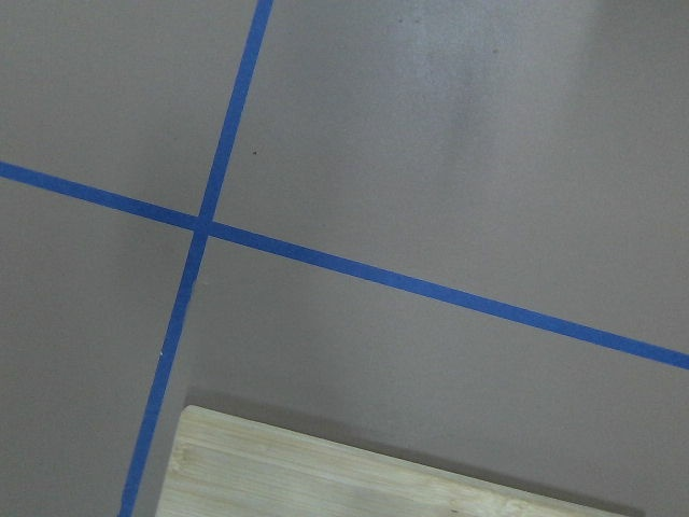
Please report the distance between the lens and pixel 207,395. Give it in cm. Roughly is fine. Around 34 cm.
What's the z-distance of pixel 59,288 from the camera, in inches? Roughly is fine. Around 13 in.
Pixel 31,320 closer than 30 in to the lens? Yes.
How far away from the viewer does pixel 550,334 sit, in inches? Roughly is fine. Around 13 in.
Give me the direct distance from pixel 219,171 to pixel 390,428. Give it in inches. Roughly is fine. Around 8 in.
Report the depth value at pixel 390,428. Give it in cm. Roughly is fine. Around 34 cm.
